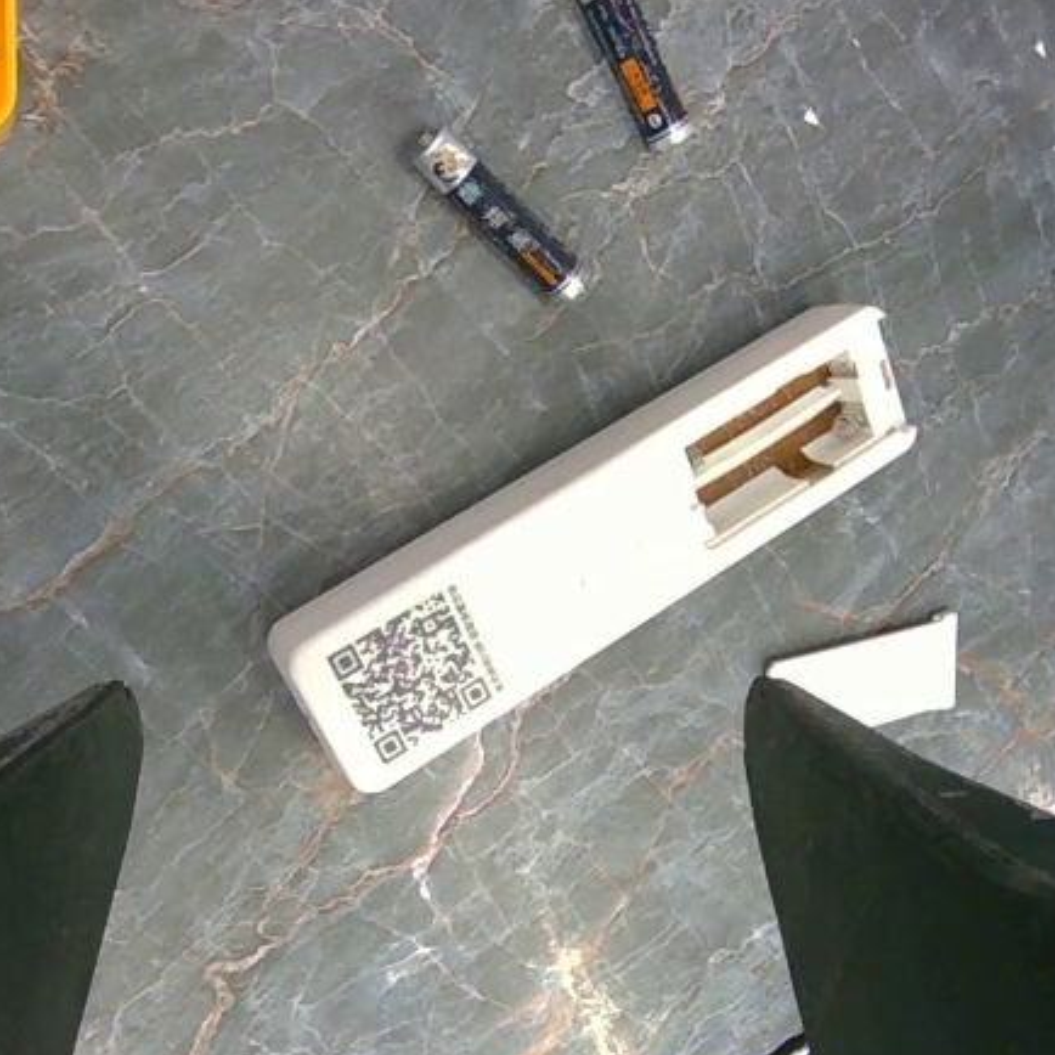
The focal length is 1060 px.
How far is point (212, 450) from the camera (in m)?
0.199
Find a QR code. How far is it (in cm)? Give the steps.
Position in the image: (409, 669)
Edges: (355, 711), (476, 639)
Size in pixels = sqrt((476 - 355)^2 + (711 - 639)^2) = 141 px
Real size: about 2.7 cm
Distance = focal length * real size / size in pixels = 1060 * 2.7 / 141 = 20.3 cm
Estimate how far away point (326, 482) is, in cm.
20.8
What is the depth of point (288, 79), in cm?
19.1
